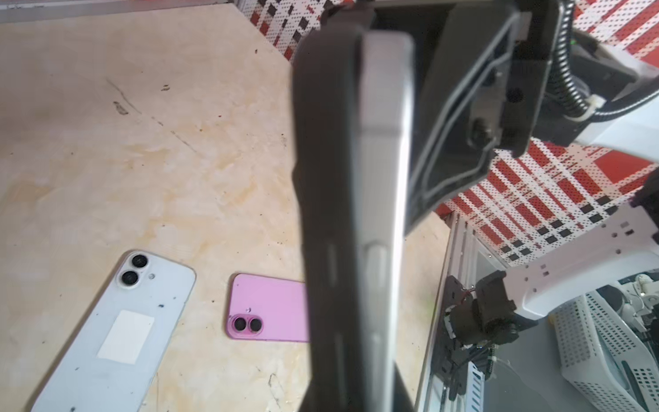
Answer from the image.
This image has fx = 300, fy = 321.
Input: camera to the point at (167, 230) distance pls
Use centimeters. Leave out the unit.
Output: 37.2
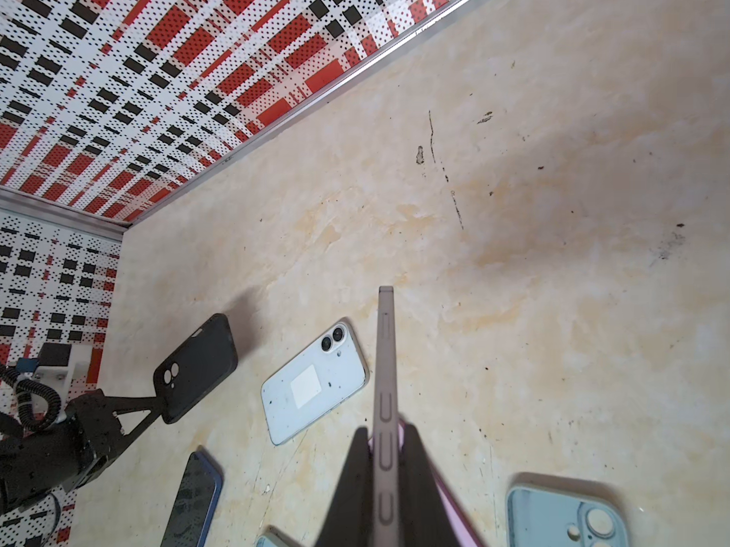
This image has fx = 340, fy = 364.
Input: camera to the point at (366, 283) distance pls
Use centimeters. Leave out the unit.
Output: 37.3
